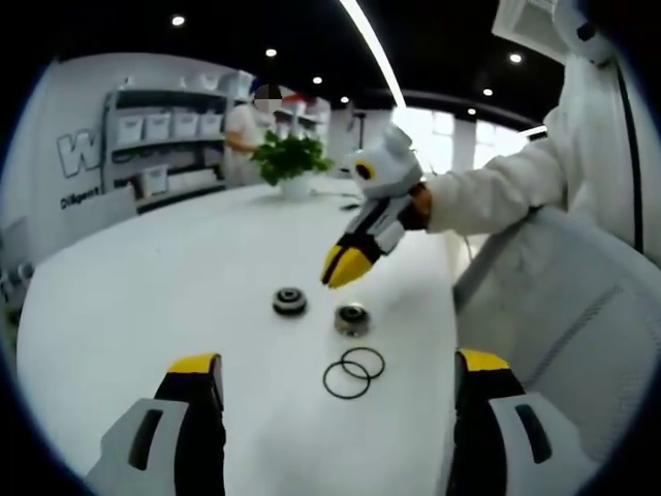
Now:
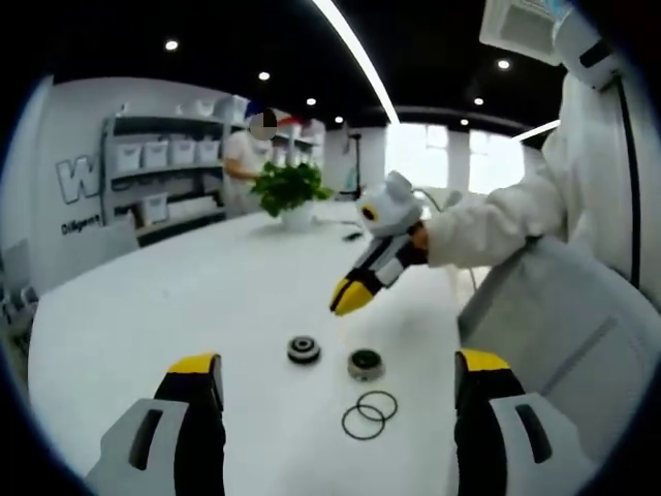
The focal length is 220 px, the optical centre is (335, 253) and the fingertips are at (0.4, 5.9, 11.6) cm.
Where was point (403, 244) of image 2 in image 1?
[404, 206]
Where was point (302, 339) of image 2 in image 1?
[288, 290]
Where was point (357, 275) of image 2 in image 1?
[353, 240]
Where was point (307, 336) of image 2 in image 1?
[294, 288]
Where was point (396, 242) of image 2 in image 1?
[395, 204]
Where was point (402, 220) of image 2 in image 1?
[402, 179]
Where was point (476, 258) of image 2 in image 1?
[480, 225]
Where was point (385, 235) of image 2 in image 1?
[382, 195]
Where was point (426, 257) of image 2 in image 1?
[425, 223]
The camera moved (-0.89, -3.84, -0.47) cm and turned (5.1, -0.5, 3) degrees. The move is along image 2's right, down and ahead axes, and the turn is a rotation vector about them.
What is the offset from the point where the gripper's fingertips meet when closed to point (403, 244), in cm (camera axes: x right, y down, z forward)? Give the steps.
In image 1: (404, 206)
Lens distortion: too large to triangulate
Depth by eye ≈ 26.4 cm
Right of the camera ≈ 8.4 cm
Down from the camera ≈ -1.2 cm
From the fingertips = (right, down, depth) - fingertips = (8.4, -1.2, 26.4) - (0.4, 5.9, 11.6) = (8.0, -7.1, 14.8) cm
Between the fingers? no
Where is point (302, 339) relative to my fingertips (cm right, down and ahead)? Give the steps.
In image 1: (288, 290)
Lens distortion: too large to triangulate
Depth by eye ≈ 27.2 cm
Right of the camera ≈ -4.4 cm
Down from the camera ≈ 11.3 cm
From the fingertips = (right, down, depth) - fingertips = (-4.4, 11.3, 27.2) - (0.4, 5.9, 11.6) = (-4.8, 5.4, 15.6) cm
Between the fingers? no
